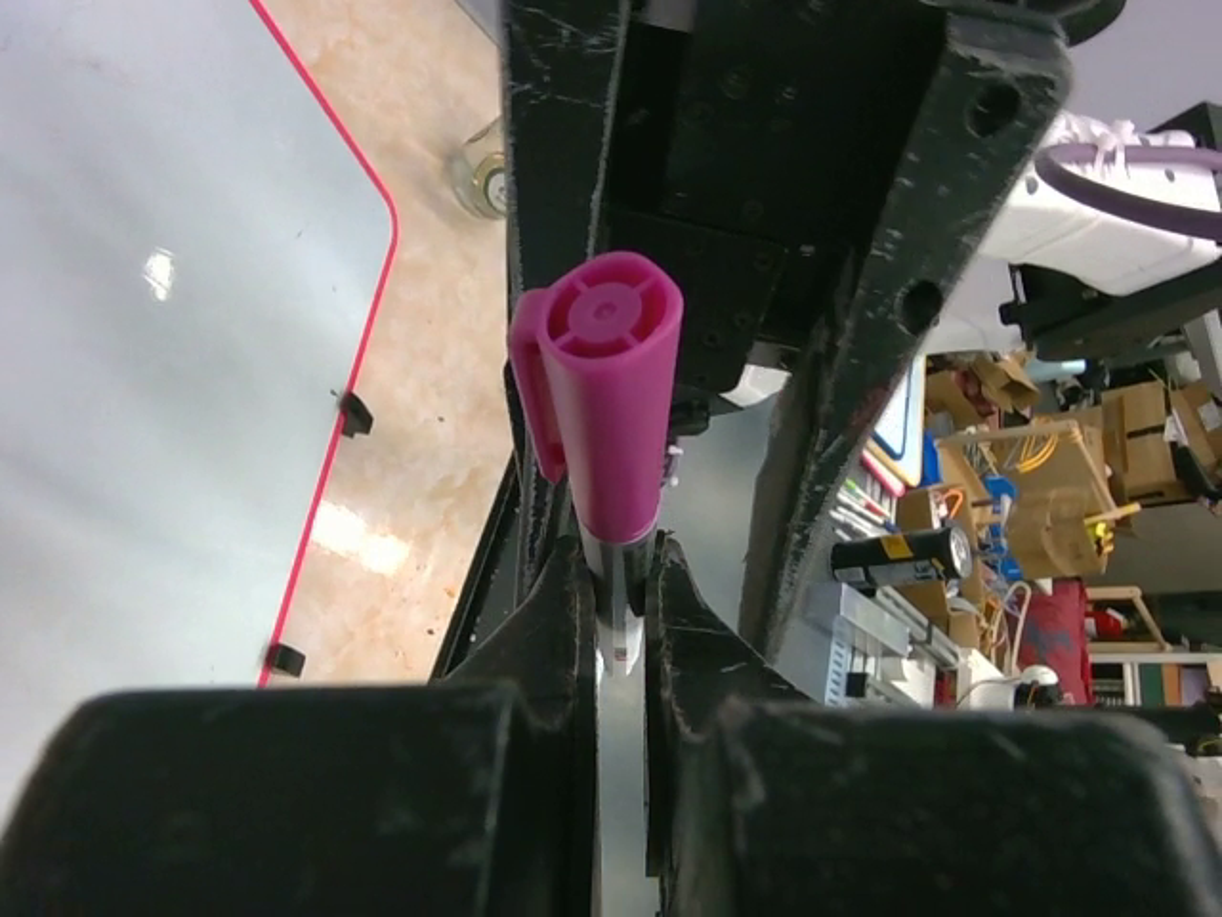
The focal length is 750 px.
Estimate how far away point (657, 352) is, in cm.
7.3
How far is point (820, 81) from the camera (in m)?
0.130
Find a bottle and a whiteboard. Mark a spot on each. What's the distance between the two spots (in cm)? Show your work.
Bottle: at (478, 167), depth ≈ 55.8 cm
Whiteboard: at (197, 234), depth ≈ 34.3 cm
Gap across the image ≈ 14.6 cm
Depth gap = 55.8 − 34.3 = 21.5 cm
Straight-line distance = √(gap across the image² + depth gap²) = √(14.6² + 21.5²) = 26.0 cm
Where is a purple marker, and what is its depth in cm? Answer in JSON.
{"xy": [596, 335], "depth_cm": 7.2}
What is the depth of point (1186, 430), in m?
3.717
